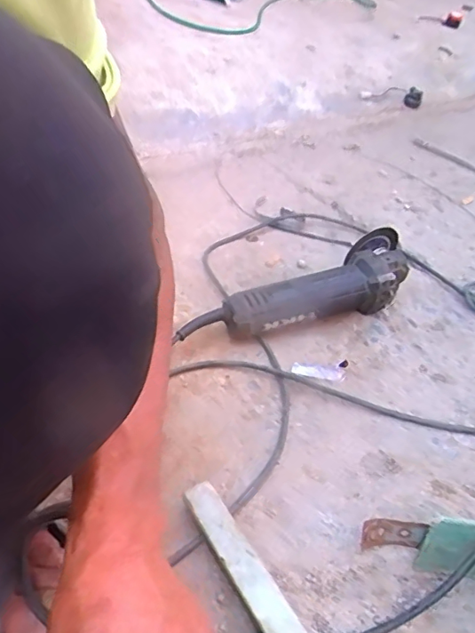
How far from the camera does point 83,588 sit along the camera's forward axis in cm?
28.1

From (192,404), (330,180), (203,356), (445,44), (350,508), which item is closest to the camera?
(350,508)

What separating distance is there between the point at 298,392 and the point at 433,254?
1.415ft

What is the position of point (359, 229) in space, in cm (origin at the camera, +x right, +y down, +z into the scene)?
(21.3, -15.2, 91.8)

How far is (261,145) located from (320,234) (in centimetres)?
43.8

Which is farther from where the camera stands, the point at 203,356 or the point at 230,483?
the point at 203,356

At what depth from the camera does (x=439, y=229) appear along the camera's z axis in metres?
0.961

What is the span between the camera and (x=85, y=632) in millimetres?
268

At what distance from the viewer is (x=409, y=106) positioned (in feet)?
5.202

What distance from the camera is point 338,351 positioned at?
25.82 inches

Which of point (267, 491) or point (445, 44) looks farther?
point (445, 44)

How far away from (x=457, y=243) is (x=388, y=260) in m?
0.274

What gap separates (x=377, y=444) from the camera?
539mm

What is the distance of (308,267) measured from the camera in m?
0.810

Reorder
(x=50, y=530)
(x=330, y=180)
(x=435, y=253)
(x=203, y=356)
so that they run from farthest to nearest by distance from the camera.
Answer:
(x=330, y=180) → (x=435, y=253) → (x=203, y=356) → (x=50, y=530)

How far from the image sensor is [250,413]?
0.568 meters

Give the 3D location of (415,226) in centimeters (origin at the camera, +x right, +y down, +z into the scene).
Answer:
(33.0, -16.7, 97.2)

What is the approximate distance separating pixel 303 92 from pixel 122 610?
1.432 metres

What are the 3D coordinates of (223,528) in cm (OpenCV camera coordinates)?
(-1.2, 17.6, 43.4)

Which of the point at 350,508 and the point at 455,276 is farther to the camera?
the point at 455,276

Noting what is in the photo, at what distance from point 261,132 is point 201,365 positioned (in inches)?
35.15

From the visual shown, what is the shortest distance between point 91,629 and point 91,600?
0.045 feet

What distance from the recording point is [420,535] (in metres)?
0.431
